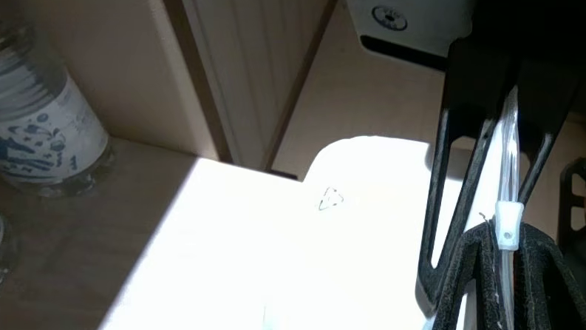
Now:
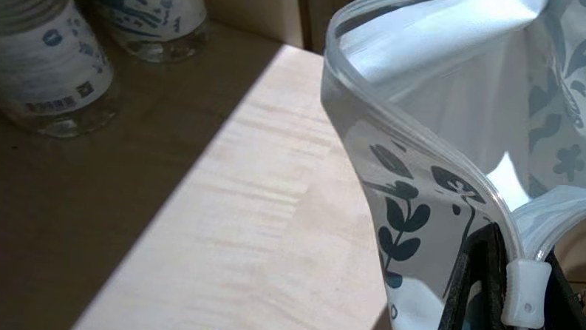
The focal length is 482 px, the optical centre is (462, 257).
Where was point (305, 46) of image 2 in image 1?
[221, 157]
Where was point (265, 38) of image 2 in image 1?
[177, 152]
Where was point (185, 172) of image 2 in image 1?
[97, 327]
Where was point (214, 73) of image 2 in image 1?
[123, 202]
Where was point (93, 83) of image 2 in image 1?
out of view
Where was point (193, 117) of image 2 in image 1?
[102, 258]
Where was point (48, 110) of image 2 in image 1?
out of view
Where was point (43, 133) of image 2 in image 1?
out of view
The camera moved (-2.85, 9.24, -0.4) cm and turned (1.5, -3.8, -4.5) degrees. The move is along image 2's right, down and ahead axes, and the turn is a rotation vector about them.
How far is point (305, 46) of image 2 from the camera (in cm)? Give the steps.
In image 1: (221, 157)
Lens distortion: small
Without the rotation = (221, 157) rotated by (-1.5, 3.8, 4.5) degrees = (269, 156)
Shift in y = 156 - 46 = 110 px
Pixels from centre = 156 - 257 = -101 px
Depth = (focal length * move down - pixels from centre * move ahead) / shift = (482 * 9.24 - (-101) * (-0.4)) / 110 = (4453.68 - 40.4) / 110 = 4413.28 / 110 = 40.1 cm
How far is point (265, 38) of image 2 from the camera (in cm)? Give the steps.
In image 1: (177, 152)
Lens distortion: small
Without the rotation = (177, 152) rotated by (-1.5, 3.8, 4.5) degrees = (228, 149)
Shift in y = 149 - 38 = 111 px
Pixels from centre = 149 - 257 = -108 px
Depth = (focal length * move down - pixels from centre * move ahead) / shift = (482 * 9.24 - (-108) * (-0.4)) / 111 = (4453.68 - 43.2) / 111 = 4410.48 / 111 = 39.7 cm
